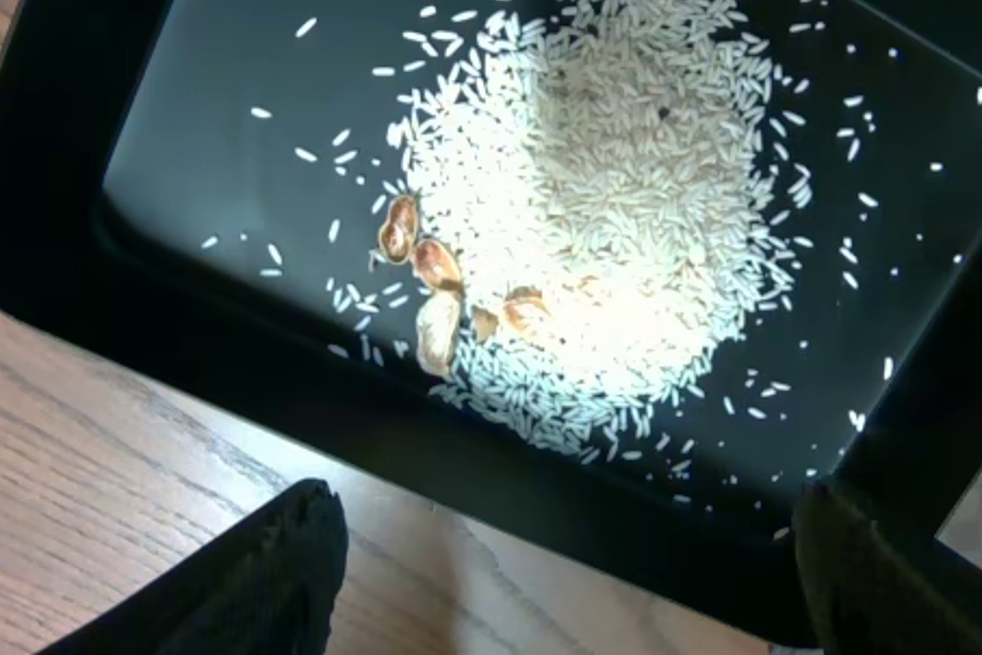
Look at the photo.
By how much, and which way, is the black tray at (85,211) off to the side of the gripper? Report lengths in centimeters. 14 to the left
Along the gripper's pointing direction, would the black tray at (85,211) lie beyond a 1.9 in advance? yes
